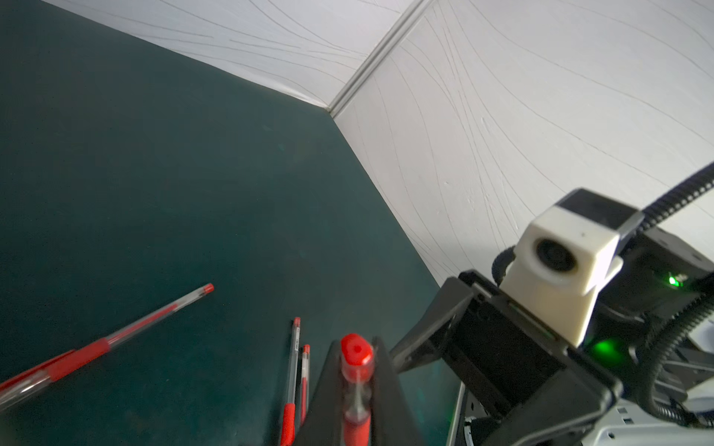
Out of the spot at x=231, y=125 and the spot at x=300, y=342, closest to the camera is the spot at x=300, y=342.
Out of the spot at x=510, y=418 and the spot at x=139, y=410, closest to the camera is the spot at x=510, y=418.
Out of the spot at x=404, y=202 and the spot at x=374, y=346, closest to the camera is the spot at x=374, y=346.
